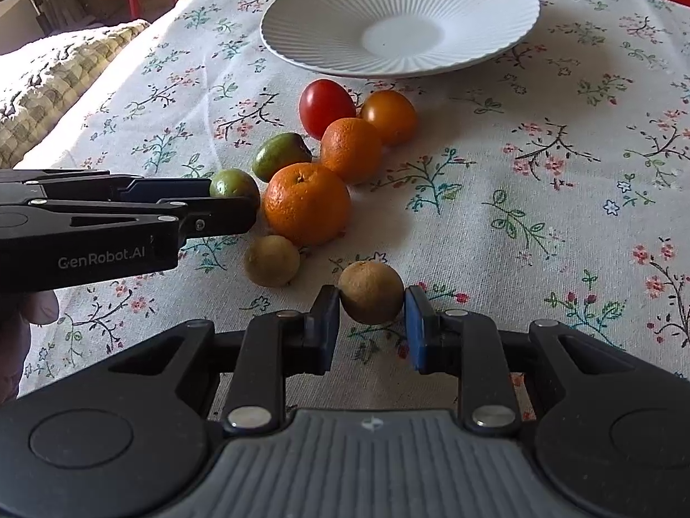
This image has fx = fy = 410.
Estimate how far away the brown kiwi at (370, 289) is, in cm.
13.9
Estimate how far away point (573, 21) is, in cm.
30.6
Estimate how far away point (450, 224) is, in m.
0.195
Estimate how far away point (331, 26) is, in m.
0.308
